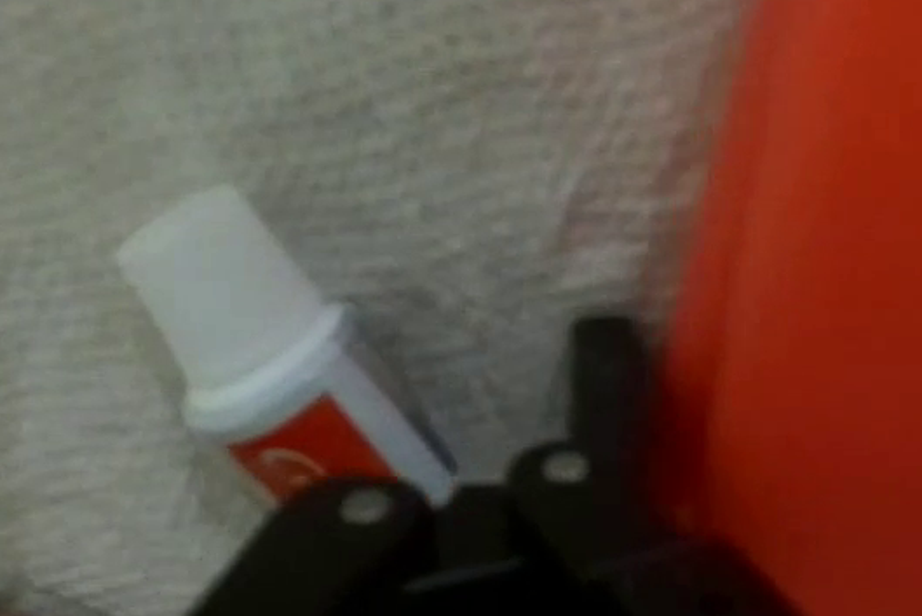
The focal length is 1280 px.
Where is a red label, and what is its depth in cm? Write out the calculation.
Position in the image: (311, 447)
Endpoints: (265, 486), (361, 436)
Span in the image = √((361 - 265)² + (486 - 436)²) = 108 px
Real span ≈ 1.4 cm
Distance from the camera = focal length · real span / span in the image = 1280 · 1.4 / 108 = 16.6 cm
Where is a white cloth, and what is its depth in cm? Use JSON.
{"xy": [342, 77], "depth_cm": 15.4}
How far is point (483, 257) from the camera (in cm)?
16.2
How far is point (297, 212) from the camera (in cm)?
16.2
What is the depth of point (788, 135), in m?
0.127
